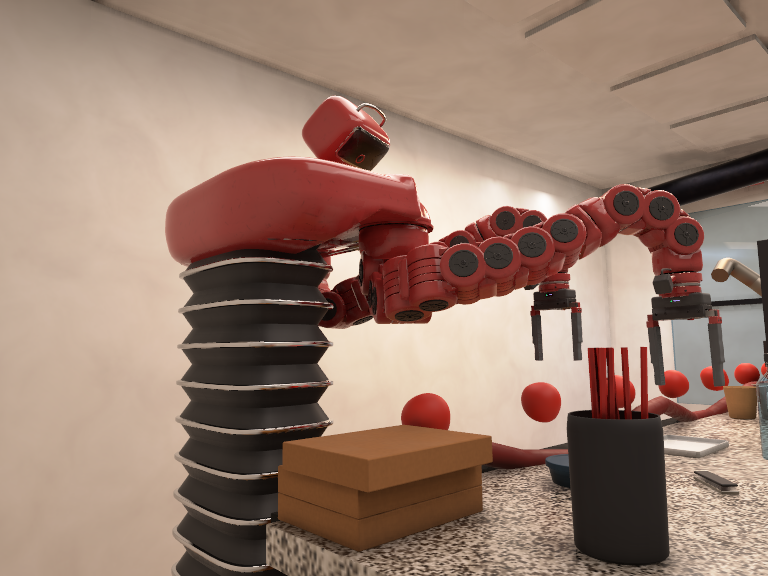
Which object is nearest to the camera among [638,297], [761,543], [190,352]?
[761,543]

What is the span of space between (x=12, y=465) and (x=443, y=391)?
2.717 metres

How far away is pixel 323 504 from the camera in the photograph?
665 millimetres

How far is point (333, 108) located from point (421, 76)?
259.7 cm

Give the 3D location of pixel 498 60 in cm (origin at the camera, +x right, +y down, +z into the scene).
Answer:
(69.4, -138.0, 337.7)

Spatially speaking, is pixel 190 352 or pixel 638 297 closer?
pixel 190 352

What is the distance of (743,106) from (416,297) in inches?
166.93

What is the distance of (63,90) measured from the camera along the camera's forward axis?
103.02 inches

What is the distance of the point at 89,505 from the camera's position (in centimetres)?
253.0

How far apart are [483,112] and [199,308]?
3.530 m

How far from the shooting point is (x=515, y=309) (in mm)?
4890

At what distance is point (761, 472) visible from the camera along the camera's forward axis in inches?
37.83

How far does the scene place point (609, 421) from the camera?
1.907 ft

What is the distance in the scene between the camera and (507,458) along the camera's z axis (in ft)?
3.290

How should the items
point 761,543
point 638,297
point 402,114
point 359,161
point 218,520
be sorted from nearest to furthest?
point 761,543 < point 218,520 < point 359,161 < point 402,114 < point 638,297

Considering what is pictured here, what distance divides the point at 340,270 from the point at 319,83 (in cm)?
122.7

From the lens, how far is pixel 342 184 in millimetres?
944

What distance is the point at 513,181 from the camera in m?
5.053

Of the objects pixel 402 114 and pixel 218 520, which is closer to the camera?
pixel 218 520

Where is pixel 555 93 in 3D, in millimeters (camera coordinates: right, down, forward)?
(1180, -1338, 3830)

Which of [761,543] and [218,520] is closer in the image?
[761,543]

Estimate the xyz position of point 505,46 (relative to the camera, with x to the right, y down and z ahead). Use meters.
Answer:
(0.703, -1.397, 3.221)

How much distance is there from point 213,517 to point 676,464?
841 millimetres
